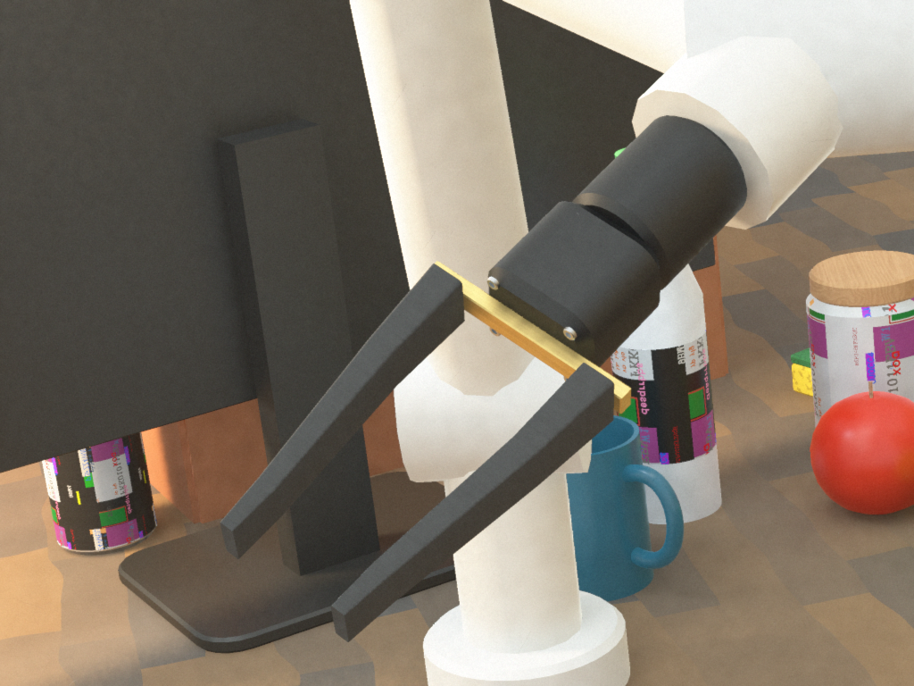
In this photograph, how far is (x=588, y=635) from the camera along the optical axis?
4.165 ft

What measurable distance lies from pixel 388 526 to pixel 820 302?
30.8cm

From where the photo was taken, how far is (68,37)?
52.50 inches

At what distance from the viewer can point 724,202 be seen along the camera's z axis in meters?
0.85

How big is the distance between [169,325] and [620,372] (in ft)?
0.91

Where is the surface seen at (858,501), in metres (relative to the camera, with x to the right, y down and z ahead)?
(0.241, 0.095, 1.438)

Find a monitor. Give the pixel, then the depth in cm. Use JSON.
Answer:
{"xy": [236, 256], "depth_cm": 141.0}

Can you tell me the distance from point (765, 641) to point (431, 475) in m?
0.22

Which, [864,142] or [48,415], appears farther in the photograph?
[48,415]

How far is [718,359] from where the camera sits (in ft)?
5.65

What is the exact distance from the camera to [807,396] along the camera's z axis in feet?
5.48

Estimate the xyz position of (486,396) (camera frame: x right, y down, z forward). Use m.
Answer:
(0.015, 0.027, 1.207)

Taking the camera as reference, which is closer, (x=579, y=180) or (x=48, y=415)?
(x=48, y=415)

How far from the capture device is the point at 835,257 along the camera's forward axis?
1.55m

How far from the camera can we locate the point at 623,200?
33.01 inches

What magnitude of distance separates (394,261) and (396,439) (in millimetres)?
198

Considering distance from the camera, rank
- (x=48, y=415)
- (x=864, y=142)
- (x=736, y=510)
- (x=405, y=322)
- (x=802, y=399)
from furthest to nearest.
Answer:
(x=802, y=399), (x=736, y=510), (x=48, y=415), (x=864, y=142), (x=405, y=322)

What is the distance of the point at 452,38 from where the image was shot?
1.09 metres
